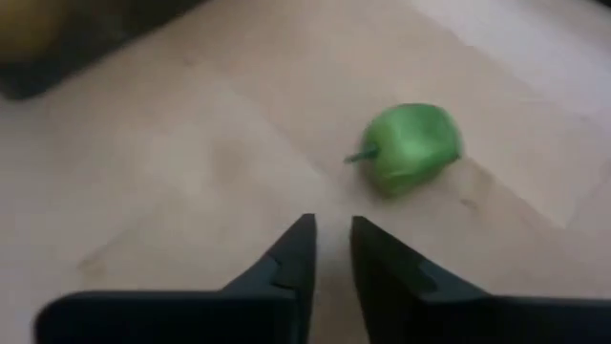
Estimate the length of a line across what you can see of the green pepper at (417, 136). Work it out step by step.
Actual span ≈ 3.4 cm
Opposite edges: (369, 175), (447, 113)
Span in pixels = √((447 − 369)² + (175 − 113)²) = 100 px
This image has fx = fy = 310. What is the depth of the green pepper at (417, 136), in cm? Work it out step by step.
Depth = focal length × actual span ÷ span in pixels = 310 × 3.4 ÷ 100 = 10.5 cm
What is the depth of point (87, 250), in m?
0.115
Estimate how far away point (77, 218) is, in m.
0.119
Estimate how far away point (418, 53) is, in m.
0.143
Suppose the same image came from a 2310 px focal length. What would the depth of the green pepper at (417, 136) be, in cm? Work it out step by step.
Depth = focal length × actual span ÷ span in pixels = 2310 × 3.4 ÷ 100 = 78.5 cm
